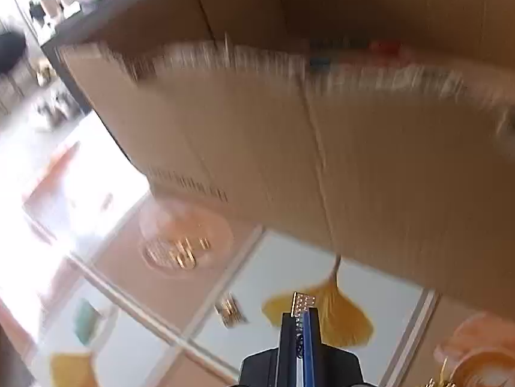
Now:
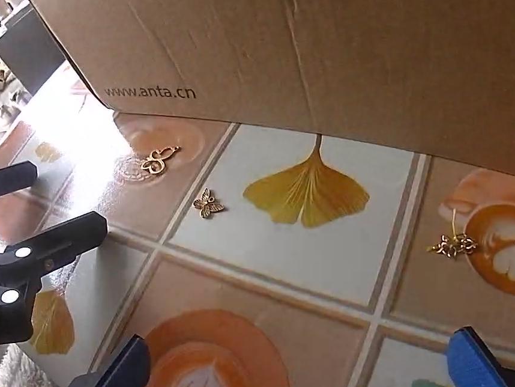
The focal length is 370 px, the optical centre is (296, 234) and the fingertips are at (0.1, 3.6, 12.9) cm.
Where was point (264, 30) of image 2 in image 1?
[293, 171]
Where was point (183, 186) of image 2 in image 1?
[209, 284]
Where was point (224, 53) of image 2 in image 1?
[255, 177]
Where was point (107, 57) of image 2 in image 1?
[143, 142]
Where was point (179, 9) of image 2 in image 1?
[212, 131]
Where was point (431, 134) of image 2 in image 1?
[441, 279]
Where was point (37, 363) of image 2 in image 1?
out of view
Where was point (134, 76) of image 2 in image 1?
[169, 164]
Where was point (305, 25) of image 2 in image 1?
[332, 177]
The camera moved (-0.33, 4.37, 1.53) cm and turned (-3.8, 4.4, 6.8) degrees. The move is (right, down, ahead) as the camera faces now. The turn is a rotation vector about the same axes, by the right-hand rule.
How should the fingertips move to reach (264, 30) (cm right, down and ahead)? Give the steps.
Match in image 1: (293, 171)
Lens distortion: too large to triangulate
Estimated depth: about 12.3 cm
Right of the camera: about -1.2 cm
Down from the camera: about -7.6 cm
Offset = (right, down, depth) - fingertips = (-1.2, -7.6, 12.3) - (0.1, 3.6, 12.9) = (-1.3, -11.2, -0.6) cm
Between the fingers? no
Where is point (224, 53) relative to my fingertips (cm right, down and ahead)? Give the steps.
Match in image 1: (255, 177)
Lens distortion: too large to triangulate
Estimated depth: about 14.0 cm
Right of the camera: about -3.0 cm
Down from the camera: about -7.6 cm
Offset = (right, down, depth) - fingertips = (-3.0, -7.6, 14.0) - (0.1, 3.6, 12.9) = (-3.1, -11.2, 1.1) cm
Between the fingers? no
